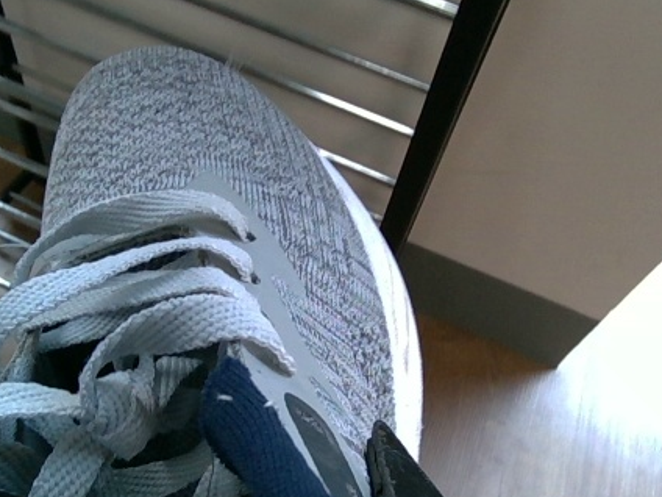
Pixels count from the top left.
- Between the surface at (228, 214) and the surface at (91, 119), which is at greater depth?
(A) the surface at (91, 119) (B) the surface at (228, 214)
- (A) the surface at (91, 119)
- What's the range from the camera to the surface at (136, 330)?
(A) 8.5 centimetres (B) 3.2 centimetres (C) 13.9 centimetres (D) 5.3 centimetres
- (A) 8.5 centimetres
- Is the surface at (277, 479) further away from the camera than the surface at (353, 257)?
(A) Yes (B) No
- (B) No
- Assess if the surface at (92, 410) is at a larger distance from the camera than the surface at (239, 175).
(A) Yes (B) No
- (B) No
